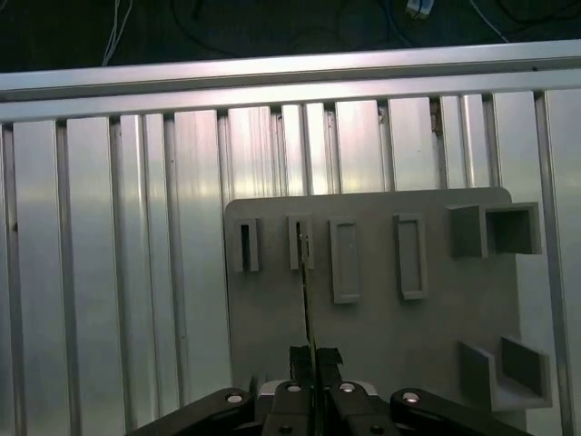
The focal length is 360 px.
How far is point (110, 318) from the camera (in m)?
0.259
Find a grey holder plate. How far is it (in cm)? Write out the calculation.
Position in the image: (414, 268)
Edges: (229, 311), (517, 297)
Apparent span = √((517 − 229)² + (311 − 297)²) = 288 px
Physical span ≈ 20.5 cm
Depth = focal length × physical span / apparent span = 360 × 20.5 / 288 = 25.6 cm
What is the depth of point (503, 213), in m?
0.242
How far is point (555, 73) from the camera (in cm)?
26.9
